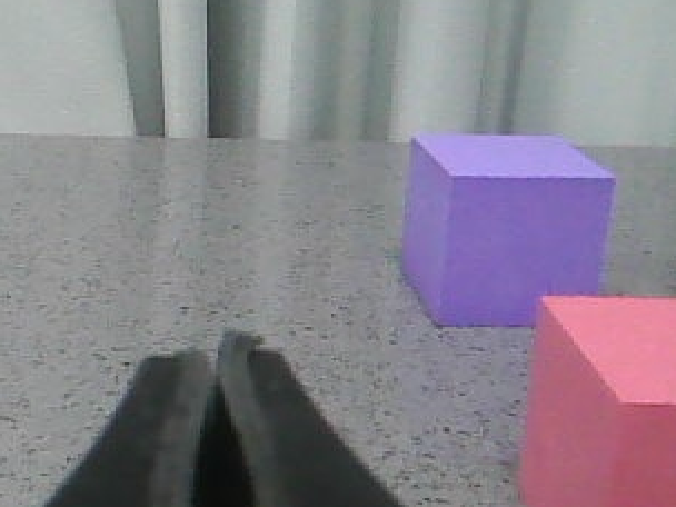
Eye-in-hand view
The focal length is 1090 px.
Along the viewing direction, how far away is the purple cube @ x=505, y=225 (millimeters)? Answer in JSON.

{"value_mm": 411}

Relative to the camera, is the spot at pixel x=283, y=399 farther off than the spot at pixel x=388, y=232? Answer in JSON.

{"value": false}

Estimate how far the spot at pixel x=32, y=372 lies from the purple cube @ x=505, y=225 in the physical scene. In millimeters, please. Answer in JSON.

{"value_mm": 178}

